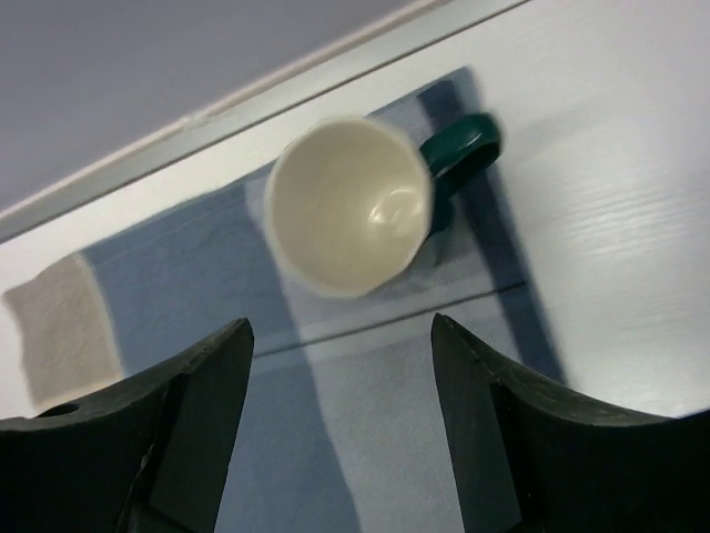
**Question:** How far is the spot at (33, 41) away from the spot at (352, 240)? Use meters. Reply in plain English.
**Answer:** ~0.214 m

**Question:** Say the depth of the spot at (356, 122). Use meters. Reply in plain English.
**Answer:** 0.196 m from the camera.

**Question:** From where this photo was taken, how far away is the mug? Use meters. Reply in plain English. If it isn't there, say 'skip'.
**Answer:** Depth: 0.209 m.

